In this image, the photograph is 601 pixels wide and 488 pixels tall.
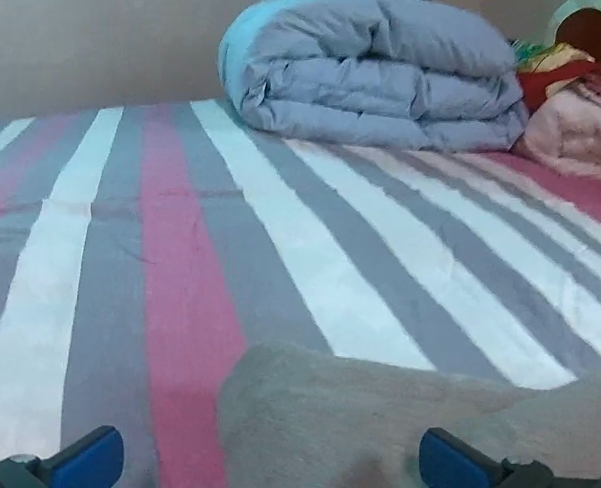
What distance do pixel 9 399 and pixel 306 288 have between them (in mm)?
202

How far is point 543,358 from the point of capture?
0.908 feet

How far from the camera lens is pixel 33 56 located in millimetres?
1257

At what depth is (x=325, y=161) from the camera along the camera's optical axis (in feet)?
2.094

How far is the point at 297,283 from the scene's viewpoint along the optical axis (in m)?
0.331

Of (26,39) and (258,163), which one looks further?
(26,39)

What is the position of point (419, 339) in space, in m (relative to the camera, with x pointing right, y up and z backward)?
(0.073, -0.057, -0.283)

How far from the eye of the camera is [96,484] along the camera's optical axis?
0.112 m

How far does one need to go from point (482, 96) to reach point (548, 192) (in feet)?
0.823

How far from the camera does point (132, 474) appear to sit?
0.573 feet

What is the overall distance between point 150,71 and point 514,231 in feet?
4.251

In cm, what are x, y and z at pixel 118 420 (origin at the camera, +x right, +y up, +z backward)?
(-8.5, -8.0, -20.1)

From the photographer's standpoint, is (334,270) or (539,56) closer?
(334,270)

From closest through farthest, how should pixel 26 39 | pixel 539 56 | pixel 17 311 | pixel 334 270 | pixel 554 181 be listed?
pixel 17 311
pixel 334 270
pixel 554 181
pixel 539 56
pixel 26 39

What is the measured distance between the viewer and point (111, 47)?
1.352m

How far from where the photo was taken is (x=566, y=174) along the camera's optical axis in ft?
2.768

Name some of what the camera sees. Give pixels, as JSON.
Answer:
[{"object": "beige pants", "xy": [414, 423]}]

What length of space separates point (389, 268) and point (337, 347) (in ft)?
0.387
